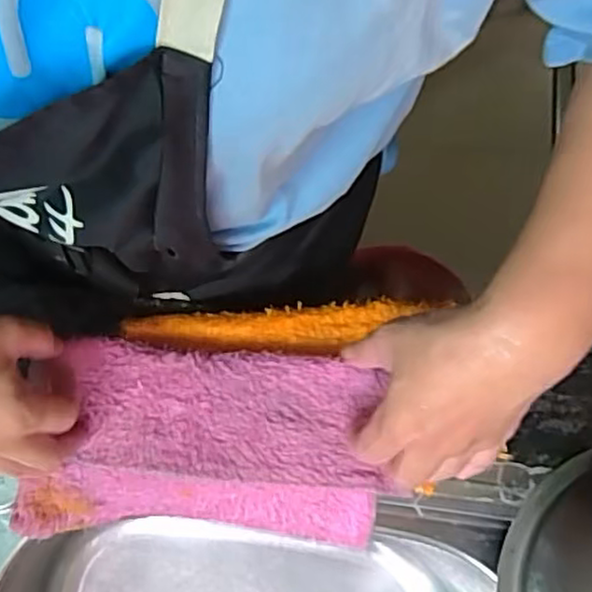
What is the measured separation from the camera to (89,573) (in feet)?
1.984

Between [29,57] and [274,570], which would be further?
[274,570]

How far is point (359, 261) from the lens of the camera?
1.148 m

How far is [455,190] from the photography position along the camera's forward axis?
1.270 m

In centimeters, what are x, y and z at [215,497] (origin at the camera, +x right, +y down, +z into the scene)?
(-5.8, 14.0, 46.8)

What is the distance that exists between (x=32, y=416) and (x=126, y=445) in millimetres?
91

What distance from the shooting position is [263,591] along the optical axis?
63.3 centimetres

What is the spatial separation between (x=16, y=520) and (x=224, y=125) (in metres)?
0.342

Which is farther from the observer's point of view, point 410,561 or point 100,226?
point 410,561

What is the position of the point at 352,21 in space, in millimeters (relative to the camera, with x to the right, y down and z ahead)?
(16, -87, 226)

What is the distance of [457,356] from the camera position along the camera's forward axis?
353 mm

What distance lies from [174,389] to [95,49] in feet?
0.907

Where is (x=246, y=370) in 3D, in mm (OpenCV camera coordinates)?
(-36, 52, 469)

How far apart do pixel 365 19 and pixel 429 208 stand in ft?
3.503

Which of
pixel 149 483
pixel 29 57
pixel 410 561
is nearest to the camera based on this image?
pixel 29 57

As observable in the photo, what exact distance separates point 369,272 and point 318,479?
2.324 feet

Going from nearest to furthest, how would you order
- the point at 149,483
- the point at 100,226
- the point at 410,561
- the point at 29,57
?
the point at 29,57 < the point at 100,226 < the point at 149,483 < the point at 410,561

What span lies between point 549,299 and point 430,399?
0.075m

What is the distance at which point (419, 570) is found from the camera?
0.616 meters

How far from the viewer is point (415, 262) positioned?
1.154 m

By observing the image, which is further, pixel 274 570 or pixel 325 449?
pixel 274 570

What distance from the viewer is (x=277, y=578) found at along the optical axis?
2.094 ft

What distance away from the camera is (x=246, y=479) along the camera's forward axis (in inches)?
17.94
